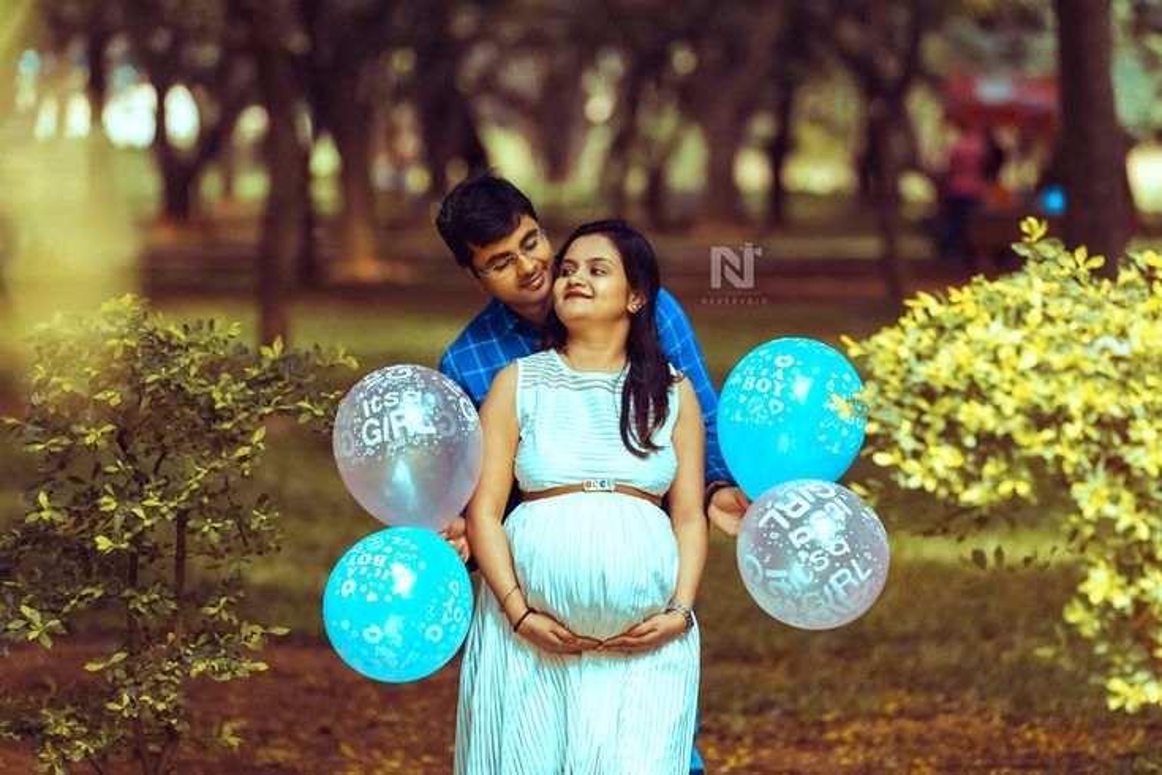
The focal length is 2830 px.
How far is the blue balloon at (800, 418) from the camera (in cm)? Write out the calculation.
Edge pixels: (789, 336), (789, 482)
Physical size: about 29.0 cm
Size in pixels = 482 - 336 = 146 px
Depth = focal length * physical size / size in pixels = 2830 * 29.0 / 146 = 562.1 cm
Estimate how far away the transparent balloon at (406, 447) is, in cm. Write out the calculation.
Edge pixels: (406, 363), (406, 526)
Physical size: about 30.7 cm
Size in pixels = 526 - 363 = 163 px
Depth = focal length * physical size / size in pixels = 2830 * 30.7 / 163 = 533.0 cm
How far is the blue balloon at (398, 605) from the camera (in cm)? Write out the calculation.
Edge pixels: (397, 527), (397, 684)
Physical size: about 28.9 cm
Size in pixels = 684 - 527 = 157 px
Depth = focal length * physical size / size in pixels = 2830 * 28.9 / 157 = 520.9 cm
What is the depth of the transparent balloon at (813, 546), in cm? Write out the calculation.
Edge pixels: (736, 555), (890, 555)
Physical size: about 29.2 cm
Size in pixels = 890 - 736 = 154 px
Depth = focal length * physical size / size in pixels = 2830 * 29.2 / 154 = 536.6 cm
